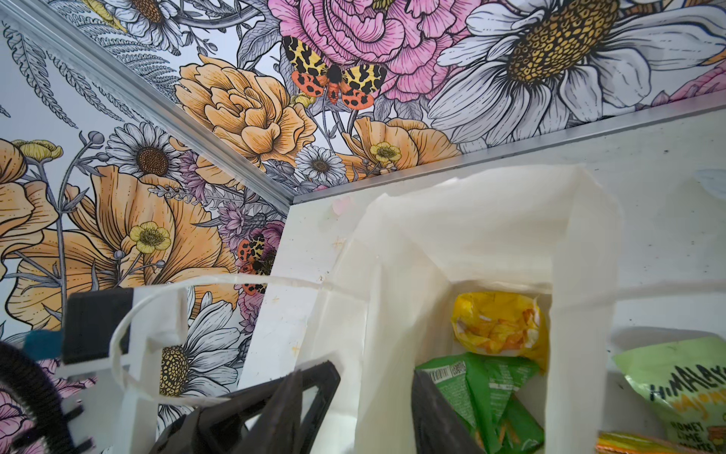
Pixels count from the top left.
[request] To point the jaws dead-on at the green packet at pixel (487, 393), how much should they move horizontally and vertically in the gripper's own frame?
[reply] right by 13.6 centimetres; down by 15.7 centimetres
[request] How far ahead of your fingertips is the yellow packet at pixel (494, 322), counting only the way the gripper faces?
[reply] 14.3 centimetres
[request] How far ahead of your fingertips is the green packet at pixel (487, 393), counting only the way the gripper faces?
[reply] 10.2 centimetres
[request] How far across, left or right, is the yellow packet at pixel (494, 322) from the jaws?
[reply] right by 15.1 centimetres
